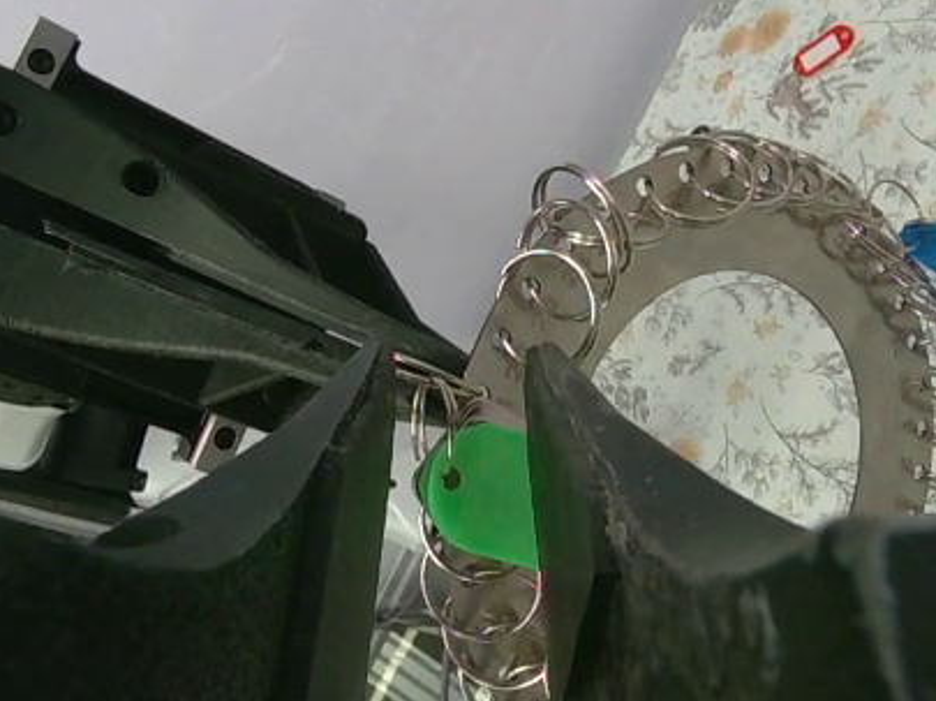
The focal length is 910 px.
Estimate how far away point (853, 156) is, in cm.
60.1
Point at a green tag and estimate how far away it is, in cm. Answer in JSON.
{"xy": [474, 493], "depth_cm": 15.7}
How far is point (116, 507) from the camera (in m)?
0.54
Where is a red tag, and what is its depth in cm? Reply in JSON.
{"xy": [835, 40], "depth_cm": 65.8}
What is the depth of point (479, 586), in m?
0.17
